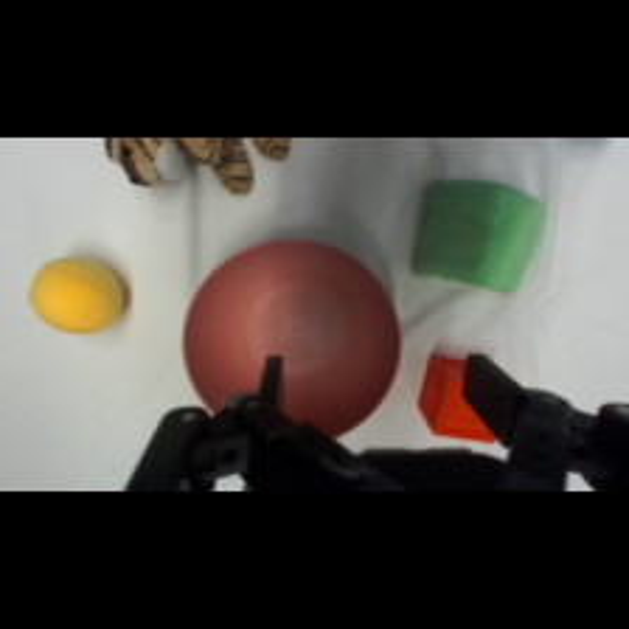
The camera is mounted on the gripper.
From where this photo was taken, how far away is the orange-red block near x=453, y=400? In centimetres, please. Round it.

Approximately 29 cm.

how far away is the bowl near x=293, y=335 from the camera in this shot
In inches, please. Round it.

Estimated at 13 in.

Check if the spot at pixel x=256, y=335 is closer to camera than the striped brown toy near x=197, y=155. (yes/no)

no

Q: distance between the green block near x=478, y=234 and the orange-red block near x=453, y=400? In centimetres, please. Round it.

Roughly 14 cm in a straight line.

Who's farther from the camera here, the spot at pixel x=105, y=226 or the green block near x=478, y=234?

I'd go with the spot at pixel x=105, y=226.

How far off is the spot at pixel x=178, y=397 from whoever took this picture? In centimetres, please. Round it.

35 cm, roughly.

